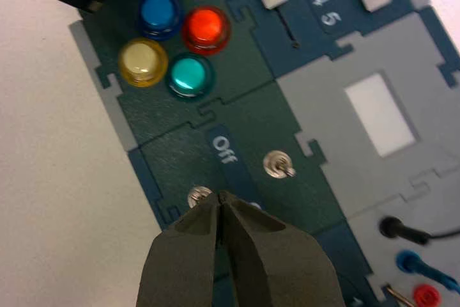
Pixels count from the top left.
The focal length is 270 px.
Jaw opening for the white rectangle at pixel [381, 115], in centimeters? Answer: 2.5 cm
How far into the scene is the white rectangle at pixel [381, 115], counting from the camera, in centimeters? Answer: 17.2 cm
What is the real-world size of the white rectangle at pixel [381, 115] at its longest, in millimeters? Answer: 50 mm
